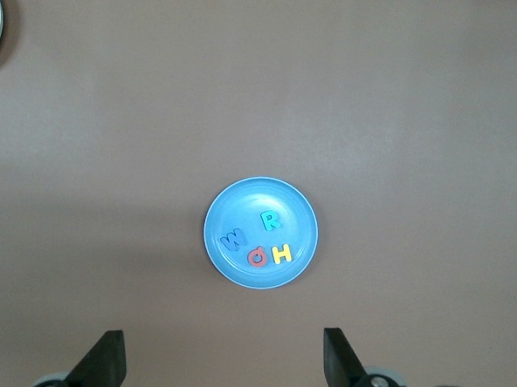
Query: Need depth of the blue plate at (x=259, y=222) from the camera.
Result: The blue plate is at a depth of 23.8 in.
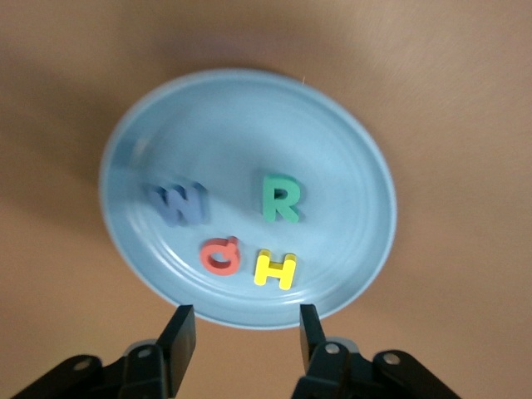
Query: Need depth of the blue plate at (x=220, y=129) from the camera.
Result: The blue plate is at a depth of 8.2 in.
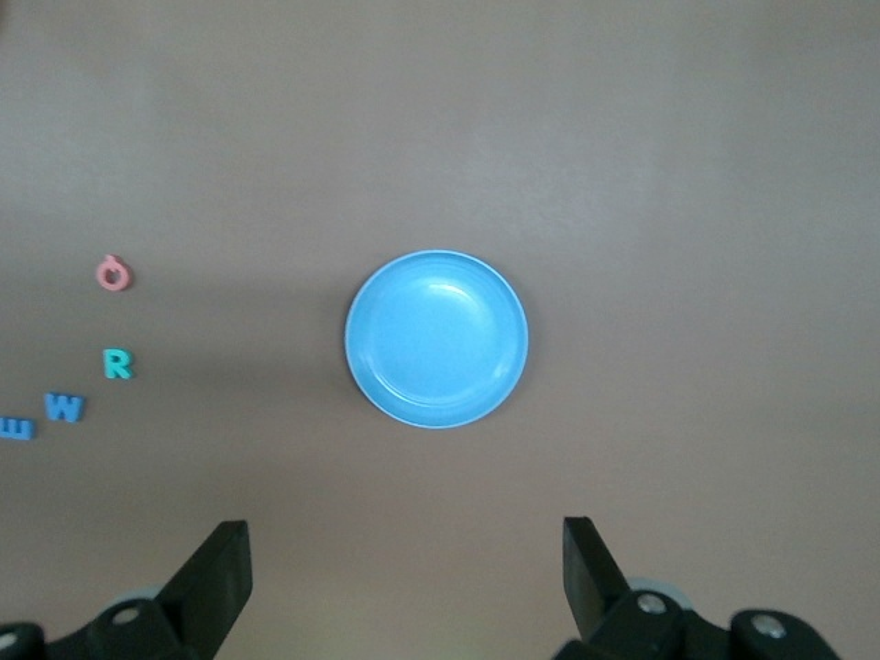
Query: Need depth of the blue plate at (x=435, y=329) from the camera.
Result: The blue plate is at a depth of 23.5 in.
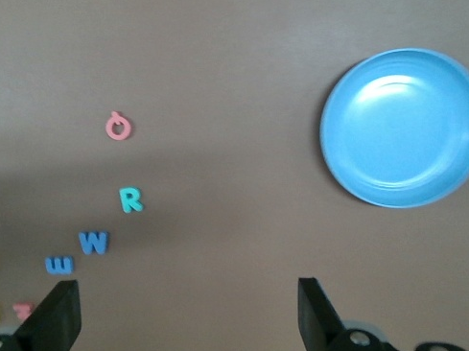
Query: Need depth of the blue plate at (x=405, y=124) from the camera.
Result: The blue plate is at a depth of 18.6 in.
